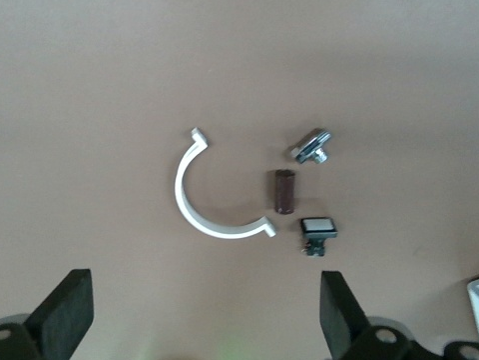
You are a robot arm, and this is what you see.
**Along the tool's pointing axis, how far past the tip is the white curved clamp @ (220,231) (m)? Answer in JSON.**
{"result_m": 0.417}

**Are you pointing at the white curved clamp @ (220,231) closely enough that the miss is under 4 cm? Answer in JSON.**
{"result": false}

